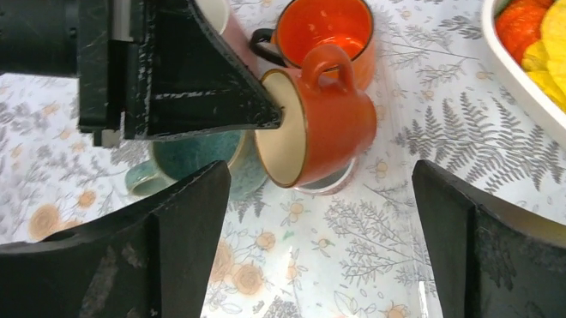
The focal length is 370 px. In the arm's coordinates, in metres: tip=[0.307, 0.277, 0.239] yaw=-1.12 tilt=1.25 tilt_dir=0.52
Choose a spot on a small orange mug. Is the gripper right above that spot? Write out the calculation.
Small orange mug: at (325, 132)
Spot straight below the gripper: (369, 225)
Error right in the picture ≈ -0.003 m
Error up in the picture ≈ 0.026 m
Picture right, in the arm's axes = (cos(yaw), sin(yaw)) = (cos(-1.12), sin(-1.12)) = (0.436, -0.900)
Picture up, in the arm's axes = (-sin(yaw), cos(yaw)) = (0.900, 0.436)
Move = error right × picture right + error up × picture up = -0.003 × (0.436, -0.900) + 0.026 × (0.900, 0.436) = (0.022, 0.014) m
New position = tip + move = (0.307, 0.277) + (0.022, 0.014) = (0.329, 0.291) m
Length of the move = √(0.022² + 0.014²) = 0.026 m
Lined up (within 0.02 m)? 0.026 ≥ 0.02, so no
